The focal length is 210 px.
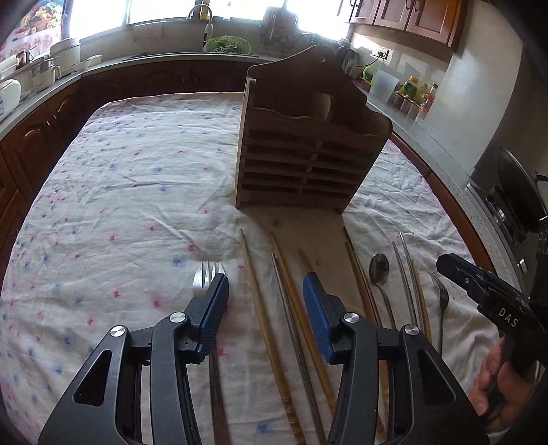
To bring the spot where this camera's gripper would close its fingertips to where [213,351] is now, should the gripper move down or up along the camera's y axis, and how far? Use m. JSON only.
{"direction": "down", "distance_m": 0.063}

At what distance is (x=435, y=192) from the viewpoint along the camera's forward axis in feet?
1.437

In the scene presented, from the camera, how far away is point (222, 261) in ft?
0.627

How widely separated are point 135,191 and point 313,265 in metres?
0.222

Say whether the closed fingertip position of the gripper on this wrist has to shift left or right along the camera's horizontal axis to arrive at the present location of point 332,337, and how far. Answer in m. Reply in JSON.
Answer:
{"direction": "right", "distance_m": 0.027}

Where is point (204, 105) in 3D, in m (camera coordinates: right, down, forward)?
(-0.130, -0.262, 0.399)

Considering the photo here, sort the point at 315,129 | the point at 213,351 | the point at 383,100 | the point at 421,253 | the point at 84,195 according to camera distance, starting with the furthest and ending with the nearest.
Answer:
the point at 383,100, the point at 421,253, the point at 84,195, the point at 315,129, the point at 213,351

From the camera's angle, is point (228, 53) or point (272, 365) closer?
point (272, 365)

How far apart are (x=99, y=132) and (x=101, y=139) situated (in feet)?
0.141

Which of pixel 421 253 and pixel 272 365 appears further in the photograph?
pixel 421 253

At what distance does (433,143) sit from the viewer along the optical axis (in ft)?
1.855

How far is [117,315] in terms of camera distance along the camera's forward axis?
13.5cm

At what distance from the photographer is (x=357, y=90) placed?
0.630 feet

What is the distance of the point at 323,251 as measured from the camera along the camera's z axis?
22.1 centimetres

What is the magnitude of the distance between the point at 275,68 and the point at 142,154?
22.1cm

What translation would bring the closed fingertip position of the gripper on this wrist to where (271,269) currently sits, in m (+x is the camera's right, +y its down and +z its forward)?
(0.008, 0.007, 0.065)

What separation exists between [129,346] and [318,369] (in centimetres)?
14.6

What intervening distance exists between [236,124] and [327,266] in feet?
1.005

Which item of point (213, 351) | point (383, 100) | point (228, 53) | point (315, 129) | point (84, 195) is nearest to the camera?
point (213, 351)

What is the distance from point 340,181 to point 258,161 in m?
0.096

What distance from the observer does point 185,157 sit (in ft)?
0.912

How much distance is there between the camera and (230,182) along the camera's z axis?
0.858ft

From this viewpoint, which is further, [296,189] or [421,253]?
[421,253]

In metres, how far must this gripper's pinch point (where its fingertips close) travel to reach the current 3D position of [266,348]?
0.066

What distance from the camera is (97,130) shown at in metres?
0.300

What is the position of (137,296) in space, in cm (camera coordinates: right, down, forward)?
(-10.7, 6.2, 15.0)

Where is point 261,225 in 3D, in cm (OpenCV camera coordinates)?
(-0.2, 0.1, 22.7)
